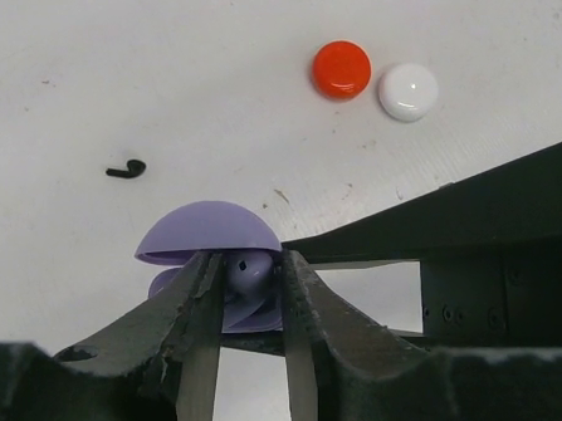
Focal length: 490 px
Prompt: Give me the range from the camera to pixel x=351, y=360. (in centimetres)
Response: about 7.1 cm

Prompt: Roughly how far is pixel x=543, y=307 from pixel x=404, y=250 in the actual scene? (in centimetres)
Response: about 3.8 cm

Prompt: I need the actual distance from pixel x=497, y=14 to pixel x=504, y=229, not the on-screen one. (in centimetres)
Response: about 39.7 cm

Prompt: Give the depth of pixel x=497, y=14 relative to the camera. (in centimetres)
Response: about 44.8 cm

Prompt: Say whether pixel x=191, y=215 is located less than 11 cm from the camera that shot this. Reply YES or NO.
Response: NO

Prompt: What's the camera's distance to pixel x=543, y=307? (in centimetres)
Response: about 13.5 cm

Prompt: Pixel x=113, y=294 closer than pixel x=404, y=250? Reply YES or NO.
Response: NO

